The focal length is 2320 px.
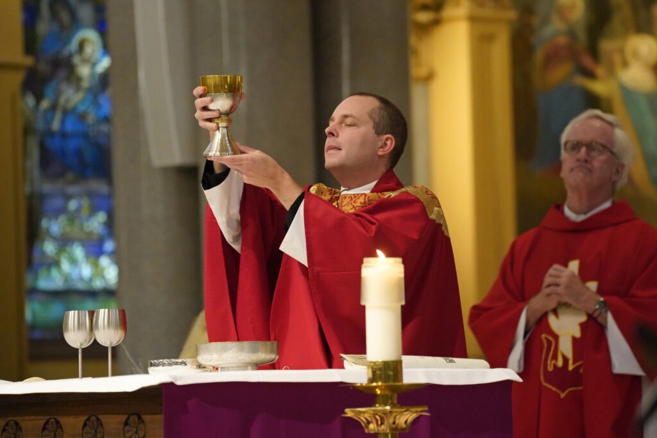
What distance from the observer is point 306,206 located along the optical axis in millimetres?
7687

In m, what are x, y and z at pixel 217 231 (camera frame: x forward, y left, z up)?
(8.38, 0.40, -0.04)

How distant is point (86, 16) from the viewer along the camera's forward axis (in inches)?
1033

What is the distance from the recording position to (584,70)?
1820 cm

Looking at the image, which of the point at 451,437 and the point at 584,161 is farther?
the point at 584,161

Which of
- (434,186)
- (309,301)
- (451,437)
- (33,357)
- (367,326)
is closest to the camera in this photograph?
(367,326)

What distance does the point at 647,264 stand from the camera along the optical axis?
38.3 feet

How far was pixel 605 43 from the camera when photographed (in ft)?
59.1

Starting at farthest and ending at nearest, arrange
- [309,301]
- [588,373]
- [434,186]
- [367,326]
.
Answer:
[434,186] → [588,373] → [309,301] → [367,326]

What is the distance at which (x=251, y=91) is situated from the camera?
42.8 ft

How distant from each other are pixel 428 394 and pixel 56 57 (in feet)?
67.3

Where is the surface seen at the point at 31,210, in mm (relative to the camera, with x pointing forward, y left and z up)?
(25172, 3217, 97)

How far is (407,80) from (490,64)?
3.81m

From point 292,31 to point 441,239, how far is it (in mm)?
5225

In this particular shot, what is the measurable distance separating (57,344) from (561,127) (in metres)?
8.21

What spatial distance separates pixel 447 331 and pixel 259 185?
910 mm

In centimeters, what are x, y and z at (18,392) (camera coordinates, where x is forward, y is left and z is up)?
(616, 82, -46)

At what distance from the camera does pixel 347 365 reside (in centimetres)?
637

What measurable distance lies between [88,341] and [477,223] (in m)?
10.3

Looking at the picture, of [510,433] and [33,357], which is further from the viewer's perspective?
[33,357]

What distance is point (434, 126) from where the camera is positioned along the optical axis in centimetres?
1764

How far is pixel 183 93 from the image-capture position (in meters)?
13.8

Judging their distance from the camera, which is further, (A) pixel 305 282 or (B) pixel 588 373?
(B) pixel 588 373
